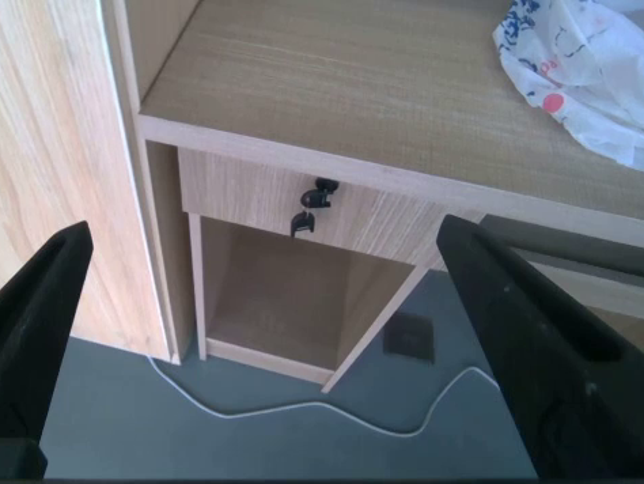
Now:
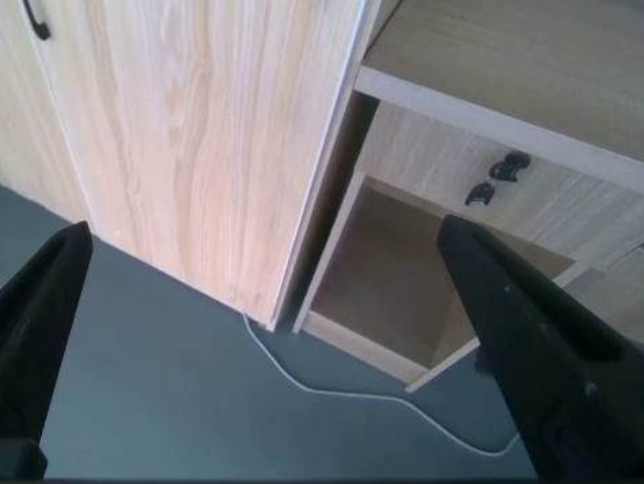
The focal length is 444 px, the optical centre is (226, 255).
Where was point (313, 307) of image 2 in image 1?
[209, 335]
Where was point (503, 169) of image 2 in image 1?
[313, 197]
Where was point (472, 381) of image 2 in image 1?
[380, 366]
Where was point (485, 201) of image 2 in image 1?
[310, 228]
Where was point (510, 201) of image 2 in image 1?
[337, 222]
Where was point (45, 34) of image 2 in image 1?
out of view
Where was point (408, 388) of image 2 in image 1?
[323, 389]
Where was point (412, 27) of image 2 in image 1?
[196, 58]
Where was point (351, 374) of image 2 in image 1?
[266, 389]
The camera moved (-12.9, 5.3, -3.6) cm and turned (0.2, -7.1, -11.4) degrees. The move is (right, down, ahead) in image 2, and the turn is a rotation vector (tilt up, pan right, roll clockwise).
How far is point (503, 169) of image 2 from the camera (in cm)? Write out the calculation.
Match in image 1: (313, 197)
Lens distortion: small
Without the rotation = (313, 197) rotated by (-0.2, 7.1, 11.4) degrees = (382, 221)
Disparity in x = 382 − 503 = -121 px
Pixels from centre = 382 − 226 = 156 px
Depth = (focal length × move right − pixels from centre × move ahead) / disparity = (444 × (-12.9) − 156 × (-3.6)) / (-121) = (-5727.6 − (-561.6)) / (-121) = -5166 / (-121) = 42.7 cm
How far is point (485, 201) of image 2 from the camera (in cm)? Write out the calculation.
Match in image 1: (310, 228)
Lens distortion: small
Without the rotation = (310, 228) rotated by (-0.2, 7.1, 11.4) degrees = (372, 252)
Disparity in x = 372 − 485 = -113 px
Pixels from centre = 372 − 226 = 146 px
Depth = (focal length × move right − pixels from centre × move ahead) / disparity = (444 × (-12.9) − 146 × (-3.6)) / (-113) = (-5727.6 − (-525.6)) / (-113) = -5202 / (-113) = 46.0 cm
